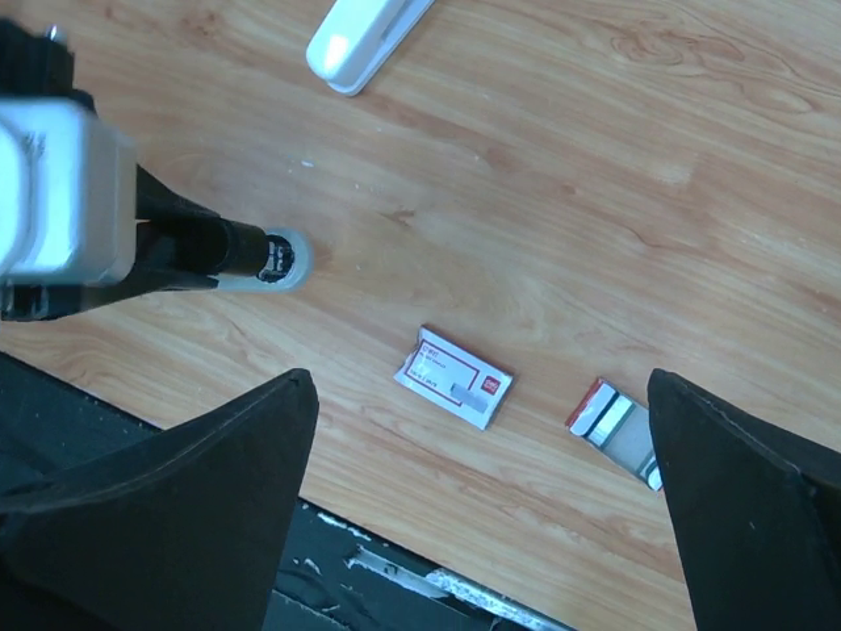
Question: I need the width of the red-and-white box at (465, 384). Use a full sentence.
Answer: The true width of the red-and-white box at (465, 384) is 1.5 inches.

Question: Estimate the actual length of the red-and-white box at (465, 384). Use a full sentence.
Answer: The maximum extent of the red-and-white box at (465, 384) is roughly 2.5 inches.

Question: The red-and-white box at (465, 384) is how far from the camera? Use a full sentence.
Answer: The red-and-white box at (465, 384) sits 14.1 inches from the camera.

